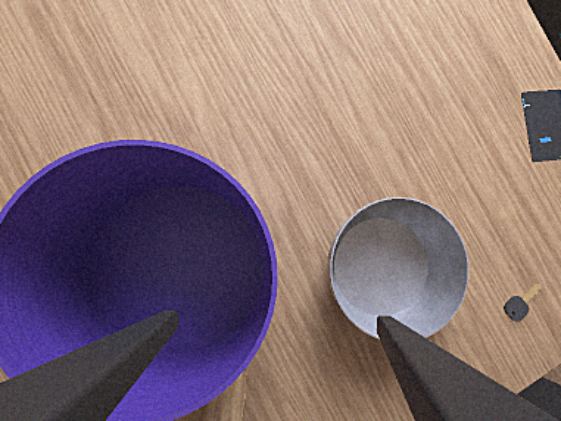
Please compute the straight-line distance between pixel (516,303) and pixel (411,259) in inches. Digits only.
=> 5.3
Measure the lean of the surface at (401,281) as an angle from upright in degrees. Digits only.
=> 90
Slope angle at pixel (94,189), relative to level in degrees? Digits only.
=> 89
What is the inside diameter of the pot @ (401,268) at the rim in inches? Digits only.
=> 5.2
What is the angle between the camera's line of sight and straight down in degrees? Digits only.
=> 7
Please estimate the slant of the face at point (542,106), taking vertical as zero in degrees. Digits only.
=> 90
